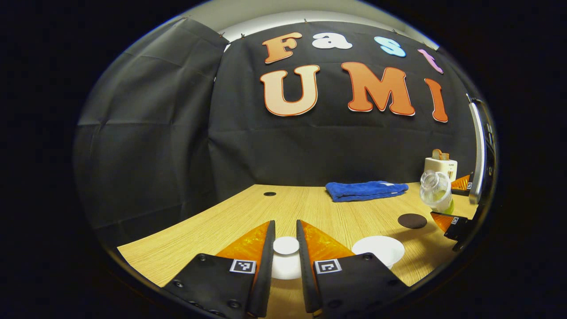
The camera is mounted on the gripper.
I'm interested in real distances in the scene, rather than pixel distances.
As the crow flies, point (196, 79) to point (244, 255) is 33 in.
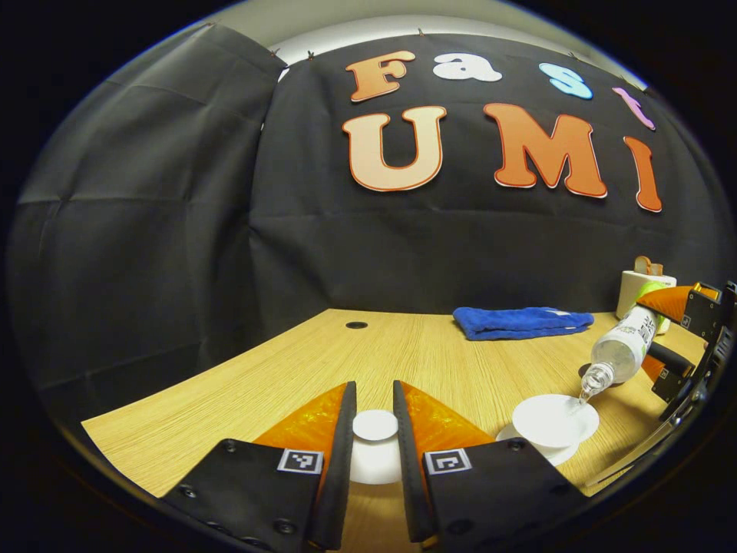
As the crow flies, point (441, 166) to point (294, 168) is 18 in.
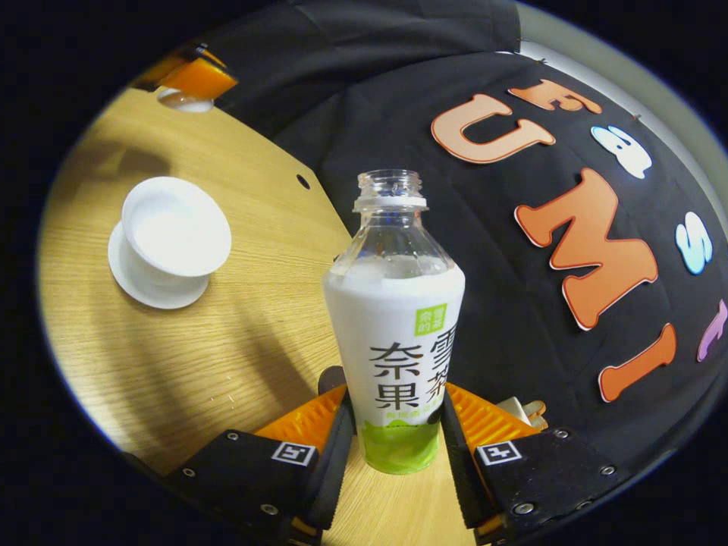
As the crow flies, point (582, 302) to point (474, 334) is 10 in.
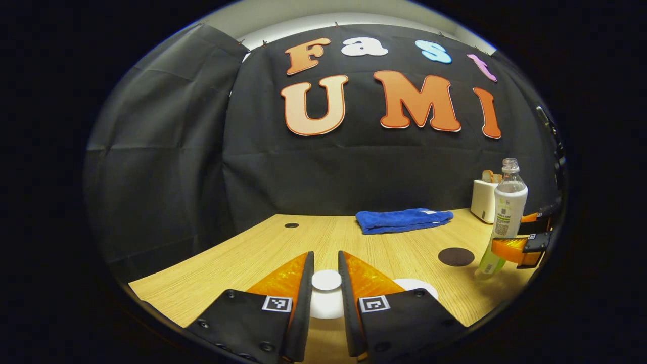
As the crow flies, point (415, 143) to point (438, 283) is 22 in.
